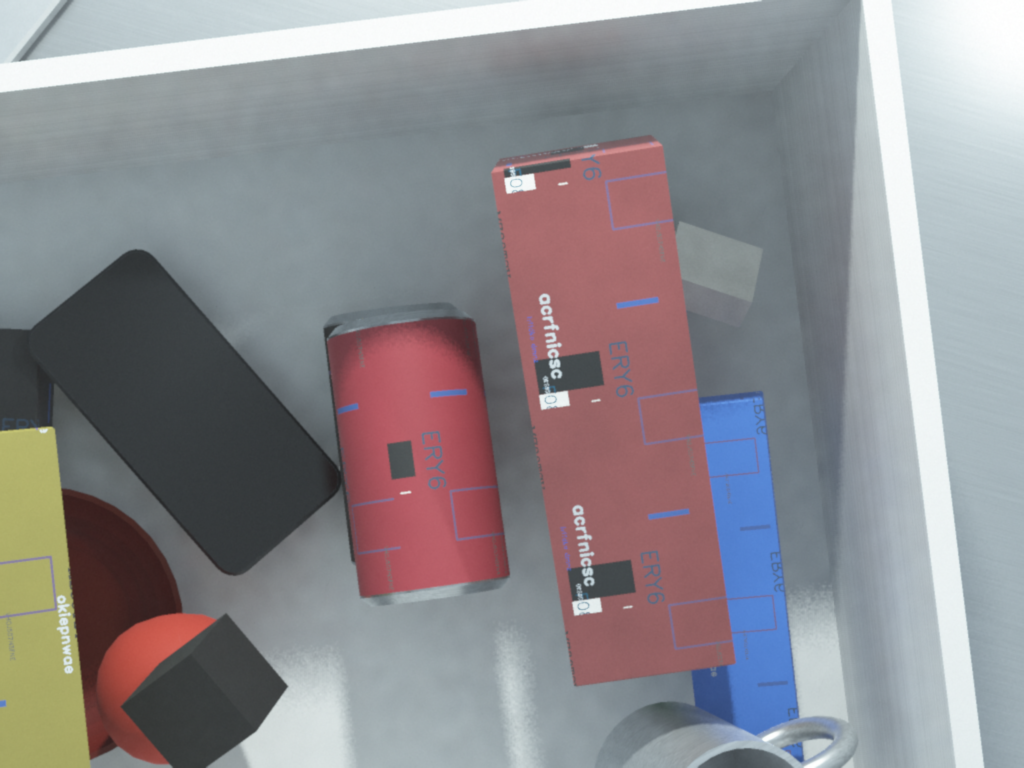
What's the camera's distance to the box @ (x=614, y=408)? 26 inches.
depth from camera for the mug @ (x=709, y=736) 27 inches.
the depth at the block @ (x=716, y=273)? 31 inches.
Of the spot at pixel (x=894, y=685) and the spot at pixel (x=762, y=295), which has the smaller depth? The spot at pixel (x=894, y=685).
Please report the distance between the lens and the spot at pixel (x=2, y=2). 33 inches.
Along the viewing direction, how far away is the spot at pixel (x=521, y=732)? 33 inches.
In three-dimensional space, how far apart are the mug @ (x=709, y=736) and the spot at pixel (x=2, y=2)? 19 inches.
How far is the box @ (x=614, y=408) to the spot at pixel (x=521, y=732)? 10 inches.
